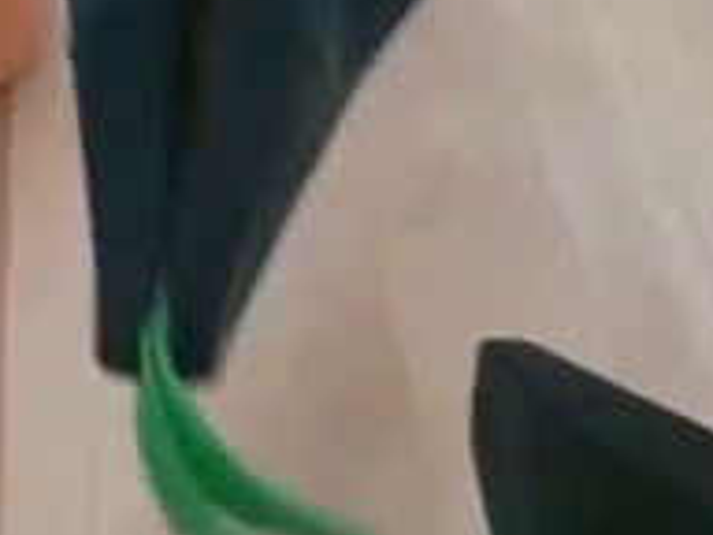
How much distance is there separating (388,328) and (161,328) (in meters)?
0.17

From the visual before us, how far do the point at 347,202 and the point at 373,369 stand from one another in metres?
0.05

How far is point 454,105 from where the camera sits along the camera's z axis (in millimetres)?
334

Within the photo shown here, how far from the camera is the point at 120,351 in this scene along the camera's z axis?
0.404 feet

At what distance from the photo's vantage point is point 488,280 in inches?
11.85

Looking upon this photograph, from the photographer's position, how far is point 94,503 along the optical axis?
267 millimetres

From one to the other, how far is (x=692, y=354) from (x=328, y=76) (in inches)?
7.21

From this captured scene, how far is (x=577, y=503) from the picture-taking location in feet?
0.30

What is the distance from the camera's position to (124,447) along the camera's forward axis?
27.5 cm

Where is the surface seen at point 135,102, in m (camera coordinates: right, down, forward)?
(-0.023, -0.017, 0.124)

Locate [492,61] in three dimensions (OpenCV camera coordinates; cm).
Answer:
(3.6, -5.7, 34.3)

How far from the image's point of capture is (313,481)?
0.888 feet

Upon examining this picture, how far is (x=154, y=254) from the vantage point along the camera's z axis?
0.12 meters

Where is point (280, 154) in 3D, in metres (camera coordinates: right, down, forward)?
(-0.008, -0.012, 0.124)

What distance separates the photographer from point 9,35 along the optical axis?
0.32m

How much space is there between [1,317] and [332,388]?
0.09 meters
